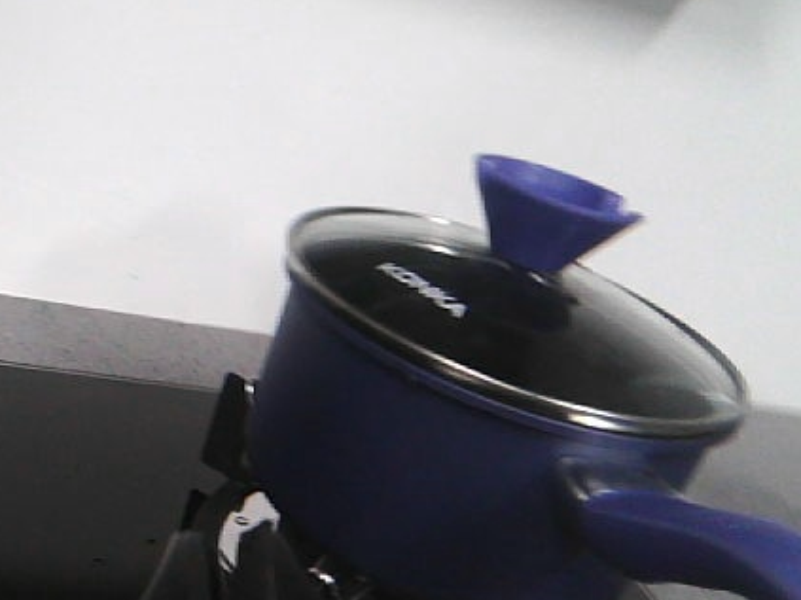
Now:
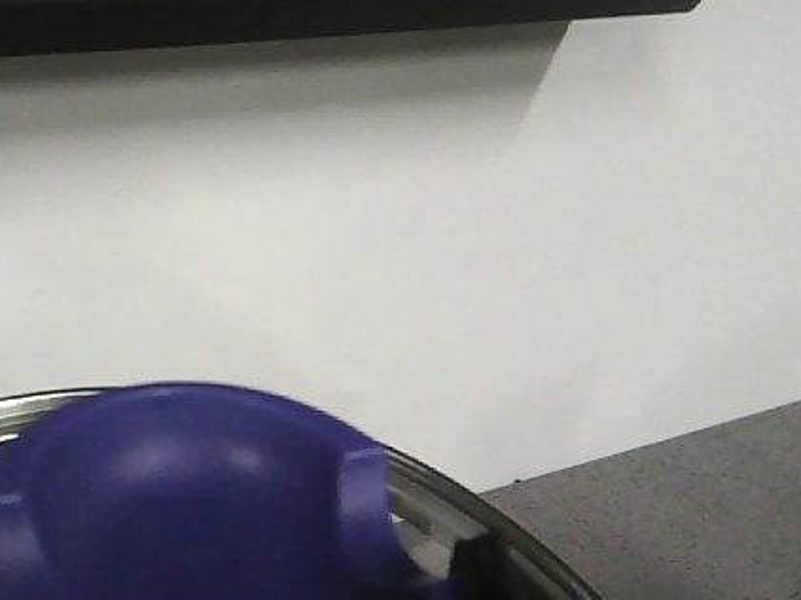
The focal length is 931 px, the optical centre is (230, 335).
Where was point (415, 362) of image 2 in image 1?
hidden
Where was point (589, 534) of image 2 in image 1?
hidden
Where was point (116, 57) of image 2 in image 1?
out of view
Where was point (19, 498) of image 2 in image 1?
moved
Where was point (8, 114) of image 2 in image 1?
out of view
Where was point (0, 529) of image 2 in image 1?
on the gripper
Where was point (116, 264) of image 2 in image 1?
[308, 31]
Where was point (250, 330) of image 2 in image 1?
[386, 131]
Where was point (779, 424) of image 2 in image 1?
out of view
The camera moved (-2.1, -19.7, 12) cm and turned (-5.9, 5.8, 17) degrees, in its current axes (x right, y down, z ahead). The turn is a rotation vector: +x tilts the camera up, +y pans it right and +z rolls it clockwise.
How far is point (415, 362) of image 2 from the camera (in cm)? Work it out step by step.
Match in image 1: hidden, so can't triangulate
Depth ~ 50.8 cm
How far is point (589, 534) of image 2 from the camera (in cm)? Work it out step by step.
Match in image 1: hidden, so can't triangulate
Depth ~ 55.2 cm
